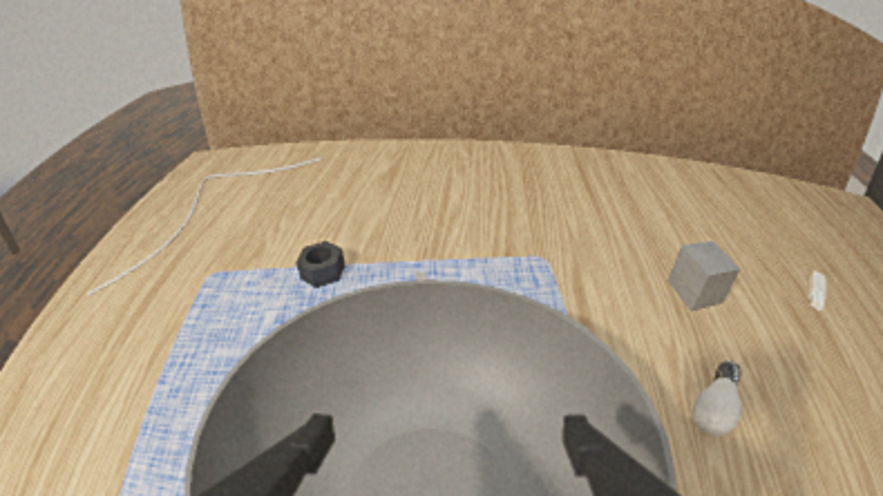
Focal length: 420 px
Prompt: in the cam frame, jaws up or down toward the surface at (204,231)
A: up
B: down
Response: A

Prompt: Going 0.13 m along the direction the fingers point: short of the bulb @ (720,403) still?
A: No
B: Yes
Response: A

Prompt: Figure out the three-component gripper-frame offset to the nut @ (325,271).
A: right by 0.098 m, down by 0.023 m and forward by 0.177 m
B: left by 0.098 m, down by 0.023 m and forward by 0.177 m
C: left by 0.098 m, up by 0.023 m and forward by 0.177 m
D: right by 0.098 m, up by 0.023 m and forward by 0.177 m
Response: C

